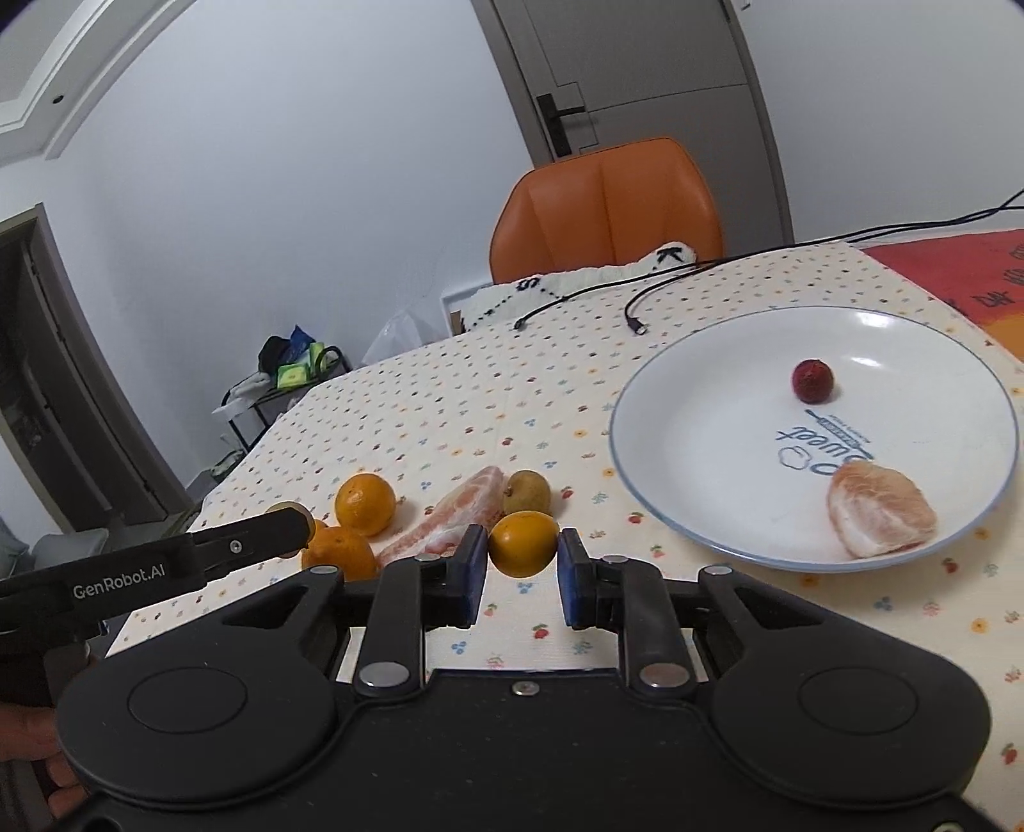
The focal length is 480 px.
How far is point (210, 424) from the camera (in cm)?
219.8
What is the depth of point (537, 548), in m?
0.130
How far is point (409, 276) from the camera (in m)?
1.745
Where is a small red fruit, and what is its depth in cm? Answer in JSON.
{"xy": [812, 377], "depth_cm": 22.9}
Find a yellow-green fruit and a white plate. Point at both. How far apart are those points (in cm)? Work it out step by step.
Yellow-green fruit: pixel (528, 492), depth ≈ 23.9 cm
White plate: pixel (716, 446), depth ≈ 23.9 cm
Offset across the image ≈ 10.2 cm
Depth offset = 23.9 - 23.9 = 0.0 cm
Distance = √(offset across the image² + depth offset²) = √(10.2² + 0.0²) = 10.2 cm
